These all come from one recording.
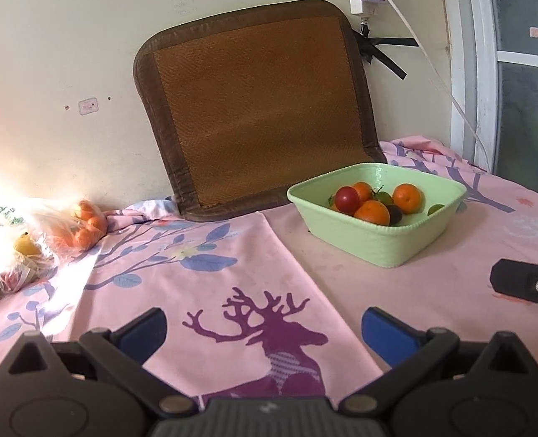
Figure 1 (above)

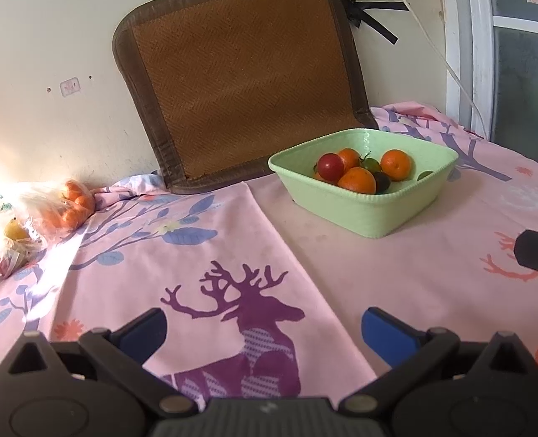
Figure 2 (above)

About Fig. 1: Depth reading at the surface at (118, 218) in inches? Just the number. 19.1
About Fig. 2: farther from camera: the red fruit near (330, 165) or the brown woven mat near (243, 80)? brown woven mat
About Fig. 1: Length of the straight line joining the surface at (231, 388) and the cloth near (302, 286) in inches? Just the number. 4.7
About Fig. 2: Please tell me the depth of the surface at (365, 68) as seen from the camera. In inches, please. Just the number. 20.7
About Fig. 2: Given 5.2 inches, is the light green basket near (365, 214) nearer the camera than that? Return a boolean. false
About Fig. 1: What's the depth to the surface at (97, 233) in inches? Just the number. 17.5
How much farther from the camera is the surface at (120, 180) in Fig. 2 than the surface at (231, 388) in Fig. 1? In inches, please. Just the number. 11.8
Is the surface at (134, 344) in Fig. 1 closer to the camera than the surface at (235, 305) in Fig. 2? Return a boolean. true
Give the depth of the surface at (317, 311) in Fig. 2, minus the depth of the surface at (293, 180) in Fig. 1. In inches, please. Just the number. -12.3
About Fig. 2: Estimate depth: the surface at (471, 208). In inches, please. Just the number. 11.5
